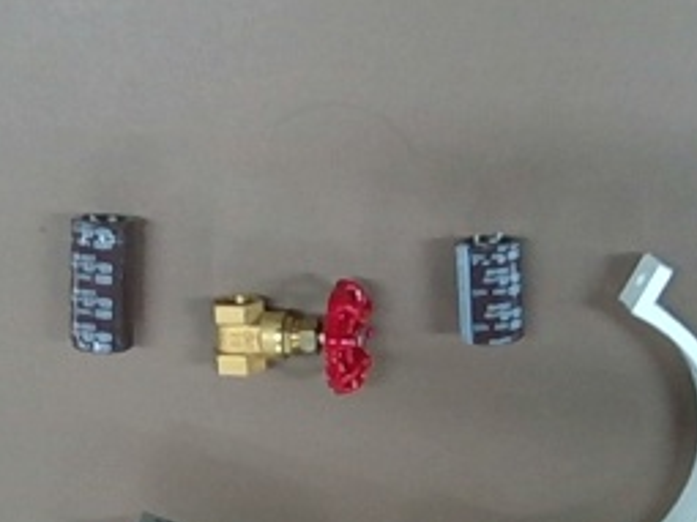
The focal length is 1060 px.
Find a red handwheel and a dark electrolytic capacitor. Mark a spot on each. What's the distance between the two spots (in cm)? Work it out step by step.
Red handwheel: pixel (348, 362), depth ≈ 47.3 cm
Dark electrolytic capacitor: pixel (487, 261), depth ≈ 47.4 cm
Difference in the image plane ≈ 7.7 cm
Depth difference = 47.4 - 47.3 = 0.1 cm
Distance = √(difference in the image plane² + depth difference²) = √(7.7² + 0.1²) = 7.7 cm
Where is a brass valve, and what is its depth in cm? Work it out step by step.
Position in the image: (258, 334)
Opposite edges: (217, 336), (318, 336)
Apparent span = 318 - 217 = 101 px
Actual span ≈ 4.7 cm
Depth = focal length × actual span / apparent span = 1060 × 4.7 / 101 = 49.3 cm
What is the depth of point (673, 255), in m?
0.498
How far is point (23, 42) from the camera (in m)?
0.485
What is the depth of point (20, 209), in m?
0.504
